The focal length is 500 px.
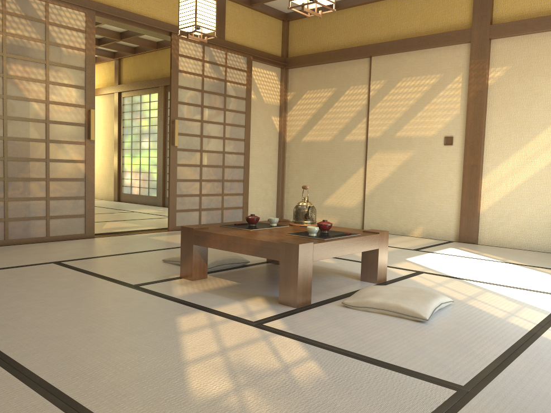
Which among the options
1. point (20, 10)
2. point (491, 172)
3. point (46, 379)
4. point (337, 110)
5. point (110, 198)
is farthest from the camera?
point (110, 198)

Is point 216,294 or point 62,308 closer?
point 62,308

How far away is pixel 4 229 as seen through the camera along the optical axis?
4400mm

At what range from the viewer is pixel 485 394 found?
1.69 meters

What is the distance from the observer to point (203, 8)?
395cm

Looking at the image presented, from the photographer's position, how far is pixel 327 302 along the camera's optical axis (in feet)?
9.24

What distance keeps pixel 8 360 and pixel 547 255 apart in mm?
4701

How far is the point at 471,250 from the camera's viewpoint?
196 inches

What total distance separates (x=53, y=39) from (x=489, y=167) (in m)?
4.62

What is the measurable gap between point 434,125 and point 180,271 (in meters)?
3.80

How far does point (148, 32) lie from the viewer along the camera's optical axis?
5.48 metres

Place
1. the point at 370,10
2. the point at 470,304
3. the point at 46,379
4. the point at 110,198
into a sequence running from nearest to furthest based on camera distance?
the point at 46,379, the point at 470,304, the point at 370,10, the point at 110,198

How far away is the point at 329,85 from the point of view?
680 cm

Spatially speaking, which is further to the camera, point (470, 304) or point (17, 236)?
point (17, 236)

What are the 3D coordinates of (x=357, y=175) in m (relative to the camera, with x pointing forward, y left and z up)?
(6.55, -1.08, 0.41)

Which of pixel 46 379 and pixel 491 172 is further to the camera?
pixel 491 172

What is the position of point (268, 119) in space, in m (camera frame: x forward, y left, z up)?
(7.10, 0.10, 1.24)

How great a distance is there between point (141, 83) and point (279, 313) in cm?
793

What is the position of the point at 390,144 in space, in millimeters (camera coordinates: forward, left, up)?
(6203, -1437, 774)

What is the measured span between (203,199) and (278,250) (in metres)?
3.53

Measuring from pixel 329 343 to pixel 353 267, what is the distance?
1769mm

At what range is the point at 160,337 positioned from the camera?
2145 millimetres

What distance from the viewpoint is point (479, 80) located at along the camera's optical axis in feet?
17.7
